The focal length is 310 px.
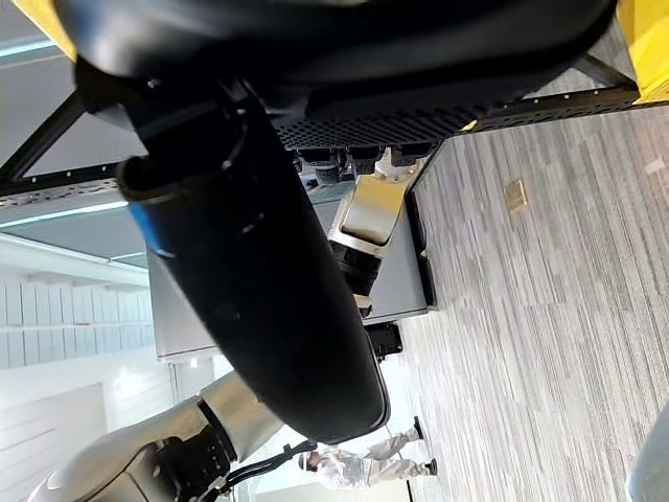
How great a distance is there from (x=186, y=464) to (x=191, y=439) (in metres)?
0.019

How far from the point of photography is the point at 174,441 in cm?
27.0

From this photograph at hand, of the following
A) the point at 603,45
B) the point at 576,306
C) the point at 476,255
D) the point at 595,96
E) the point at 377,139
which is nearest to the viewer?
the point at 377,139

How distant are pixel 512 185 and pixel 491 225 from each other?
23.4 cm

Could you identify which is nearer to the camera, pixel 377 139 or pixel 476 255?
pixel 377 139

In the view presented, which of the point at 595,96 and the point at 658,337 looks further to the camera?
the point at 658,337

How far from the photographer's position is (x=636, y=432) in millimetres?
871

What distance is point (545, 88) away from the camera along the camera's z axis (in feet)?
3.278

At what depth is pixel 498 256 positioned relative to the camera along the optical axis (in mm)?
1444

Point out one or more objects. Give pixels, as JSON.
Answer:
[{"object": "person", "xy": [360, 460]}]

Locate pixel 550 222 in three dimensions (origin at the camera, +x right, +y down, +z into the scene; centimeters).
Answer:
(74.9, -12.5, 109.4)

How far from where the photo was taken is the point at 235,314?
6.6cm

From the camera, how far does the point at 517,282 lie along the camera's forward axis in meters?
1.330

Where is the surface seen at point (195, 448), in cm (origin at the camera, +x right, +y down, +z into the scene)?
(-11.9, 16.4, 27.1)

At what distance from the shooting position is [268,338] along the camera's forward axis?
70mm

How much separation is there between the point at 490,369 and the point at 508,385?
0.150 meters

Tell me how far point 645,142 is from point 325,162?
99.0 cm

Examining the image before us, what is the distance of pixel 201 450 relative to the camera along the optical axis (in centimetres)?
27.1
